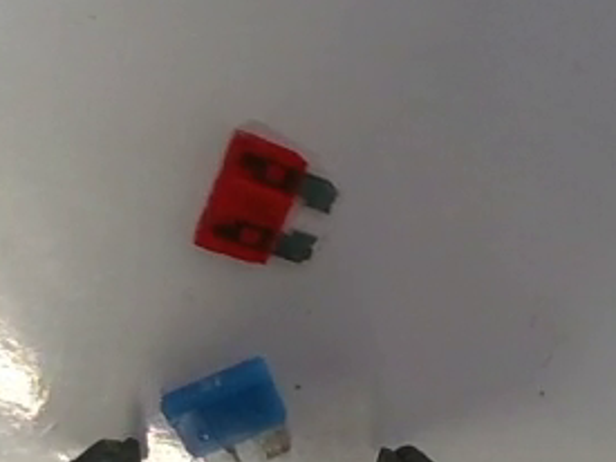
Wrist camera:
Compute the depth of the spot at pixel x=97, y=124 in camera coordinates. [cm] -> Maybe 13.4 centimetres.
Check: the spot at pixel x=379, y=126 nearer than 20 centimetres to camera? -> yes
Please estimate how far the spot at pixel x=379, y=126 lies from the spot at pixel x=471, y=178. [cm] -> Around 1.7 centimetres.
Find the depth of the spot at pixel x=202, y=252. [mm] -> Depth: 142 millimetres.
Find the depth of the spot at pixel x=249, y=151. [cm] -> 13.7 centimetres.
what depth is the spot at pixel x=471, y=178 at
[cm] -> Its depth is about 14.4 centimetres.
